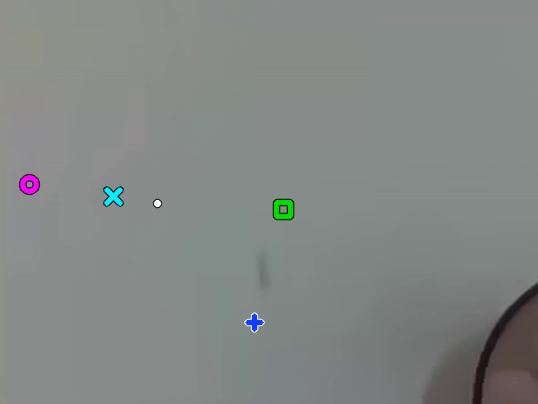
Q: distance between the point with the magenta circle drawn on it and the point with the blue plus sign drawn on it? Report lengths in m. 0.078
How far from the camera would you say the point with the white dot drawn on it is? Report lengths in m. 0.361
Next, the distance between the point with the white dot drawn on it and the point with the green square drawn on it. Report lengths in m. 0.038
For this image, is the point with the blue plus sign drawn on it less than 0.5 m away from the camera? yes
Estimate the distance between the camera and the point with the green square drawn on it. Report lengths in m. 0.363
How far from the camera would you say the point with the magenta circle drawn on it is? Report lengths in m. 0.361
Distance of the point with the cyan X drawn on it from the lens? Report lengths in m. 0.361
